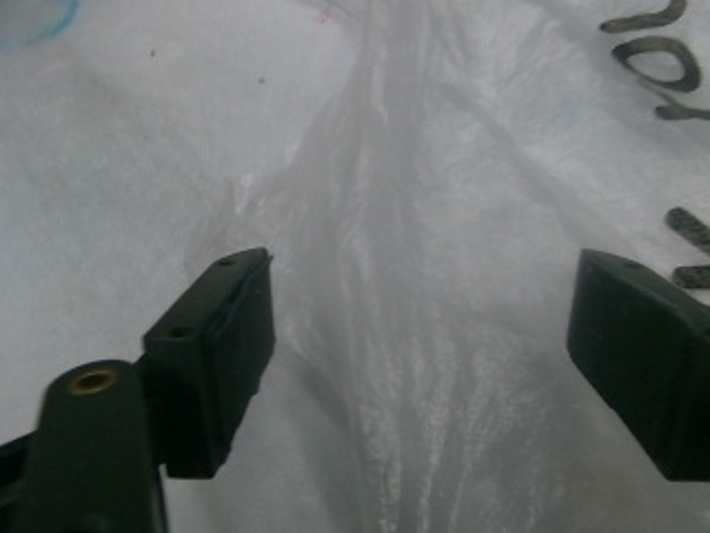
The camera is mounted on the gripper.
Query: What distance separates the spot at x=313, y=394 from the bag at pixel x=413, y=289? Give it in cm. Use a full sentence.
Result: The distance separating the spot at x=313, y=394 and the bag at pixel x=413, y=289 is roughly 3.5 cm.
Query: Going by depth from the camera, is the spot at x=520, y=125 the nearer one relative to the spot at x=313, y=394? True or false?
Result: false
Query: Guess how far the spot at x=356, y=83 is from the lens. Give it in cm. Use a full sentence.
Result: The range from the camera to the spot at x=356, y=83 is 15.8 cm.
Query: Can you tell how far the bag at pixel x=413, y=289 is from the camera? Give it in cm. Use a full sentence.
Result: The z-distance from the camera to the bag at pixel x=413, y=289 is 12.1 cm.
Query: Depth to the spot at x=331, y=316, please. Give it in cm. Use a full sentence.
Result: The spot at x=331, y=316 has a depth from the camera of 12.0 cm.
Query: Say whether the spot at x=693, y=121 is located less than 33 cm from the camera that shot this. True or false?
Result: true
